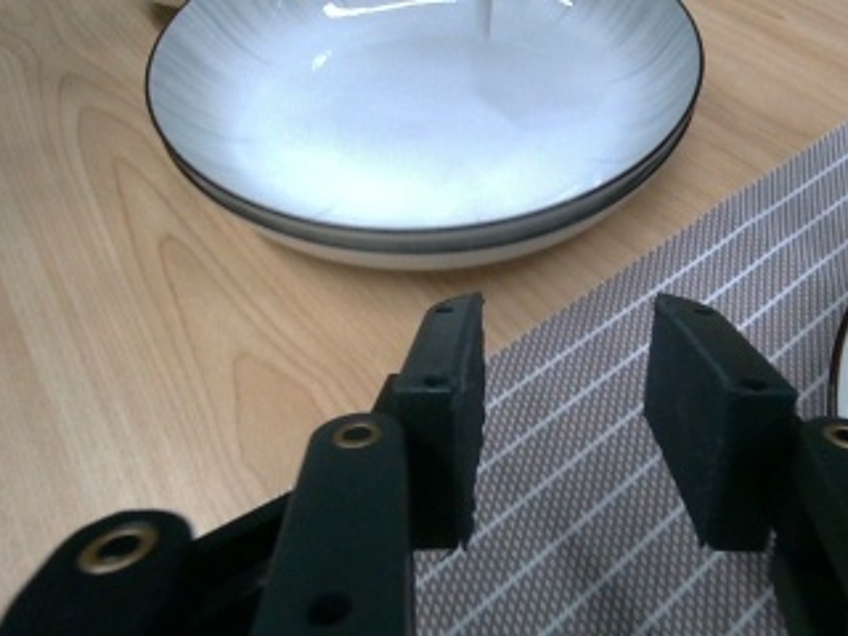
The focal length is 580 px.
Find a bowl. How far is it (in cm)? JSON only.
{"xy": [420, 133], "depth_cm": 20.9}
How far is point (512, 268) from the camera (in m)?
0.18
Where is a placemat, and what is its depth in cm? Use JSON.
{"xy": [584, 563], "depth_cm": 13.3}
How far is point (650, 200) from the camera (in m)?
0.20
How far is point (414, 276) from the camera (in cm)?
18.1
